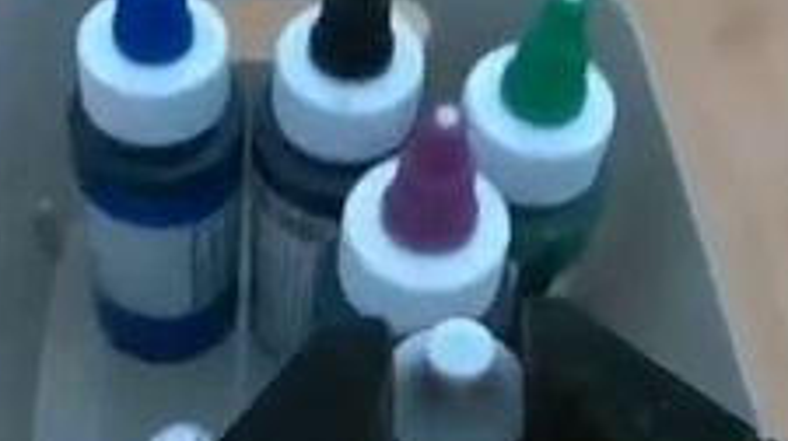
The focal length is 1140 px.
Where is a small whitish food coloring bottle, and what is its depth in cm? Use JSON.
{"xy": [152, 103], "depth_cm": 19.8}
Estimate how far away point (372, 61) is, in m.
0.20
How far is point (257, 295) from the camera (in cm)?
25.2
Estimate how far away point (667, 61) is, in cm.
34.7
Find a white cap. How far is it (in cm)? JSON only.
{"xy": [348, 120], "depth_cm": 19.8}
